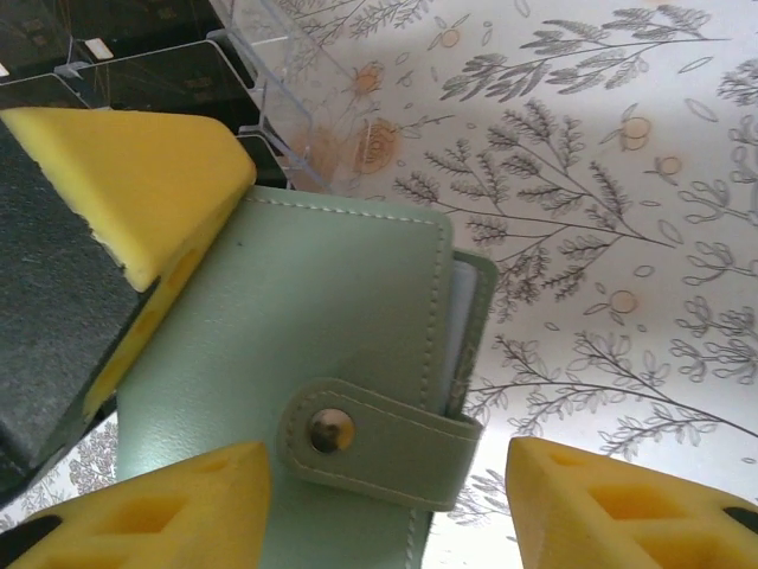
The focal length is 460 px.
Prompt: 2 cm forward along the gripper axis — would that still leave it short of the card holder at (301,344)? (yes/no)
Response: No.

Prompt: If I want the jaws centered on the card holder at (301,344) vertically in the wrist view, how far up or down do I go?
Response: Up by 2.2 cm.

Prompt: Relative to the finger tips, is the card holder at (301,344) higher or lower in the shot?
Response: Higher.

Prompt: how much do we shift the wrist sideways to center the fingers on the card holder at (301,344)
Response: Left by 1.7 cm.

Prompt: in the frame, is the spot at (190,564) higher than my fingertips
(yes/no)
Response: No.

